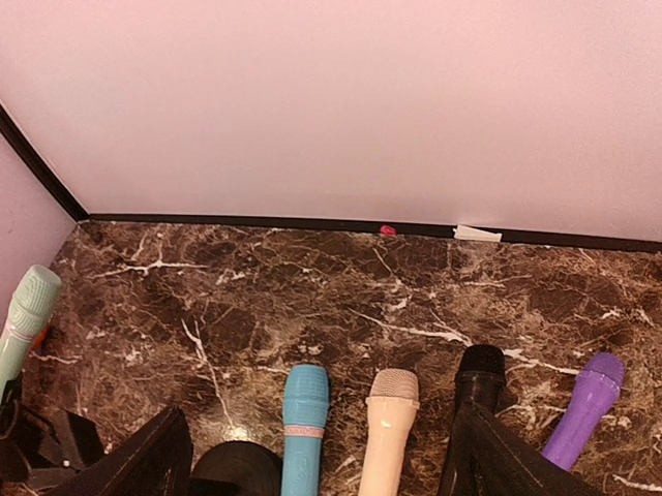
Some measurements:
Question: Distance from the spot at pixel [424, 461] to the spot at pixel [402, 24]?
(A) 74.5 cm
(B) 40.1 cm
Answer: B

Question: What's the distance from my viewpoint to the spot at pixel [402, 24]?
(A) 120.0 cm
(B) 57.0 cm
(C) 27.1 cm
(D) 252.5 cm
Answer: C

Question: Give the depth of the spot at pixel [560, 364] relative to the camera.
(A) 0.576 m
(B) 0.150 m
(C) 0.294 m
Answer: C

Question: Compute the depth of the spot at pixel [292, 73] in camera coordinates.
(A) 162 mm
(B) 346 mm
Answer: B

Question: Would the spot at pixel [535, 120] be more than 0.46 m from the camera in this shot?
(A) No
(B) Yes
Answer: A

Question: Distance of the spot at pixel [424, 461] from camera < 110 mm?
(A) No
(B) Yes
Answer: A

